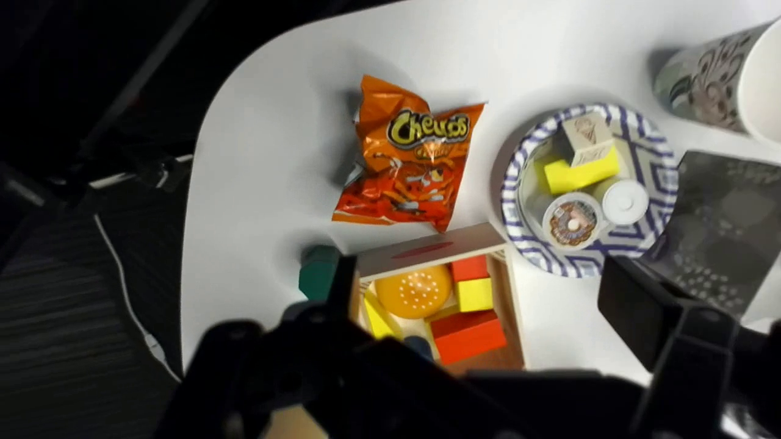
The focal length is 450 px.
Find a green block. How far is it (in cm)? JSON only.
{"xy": [318, 271], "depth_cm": 38.3}
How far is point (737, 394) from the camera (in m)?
0.113
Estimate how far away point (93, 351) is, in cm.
112.8
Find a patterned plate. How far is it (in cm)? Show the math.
Location: (656, 189)
Endpoints: (499, 198), (677, 182)
Size in the image = √((677 - 499)² + (198 - 182)²) = 179 px
Real size ≈ 16.0 cm
Distance from the camera = focal length · real size / size in the image = 450 · 16.0 / 179 = 40.2 cm
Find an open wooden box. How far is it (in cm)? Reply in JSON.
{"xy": [428, 249], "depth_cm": 38.7}
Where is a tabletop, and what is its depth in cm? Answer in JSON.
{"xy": [256, 176], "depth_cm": 39.2}
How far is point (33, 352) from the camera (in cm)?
112.2
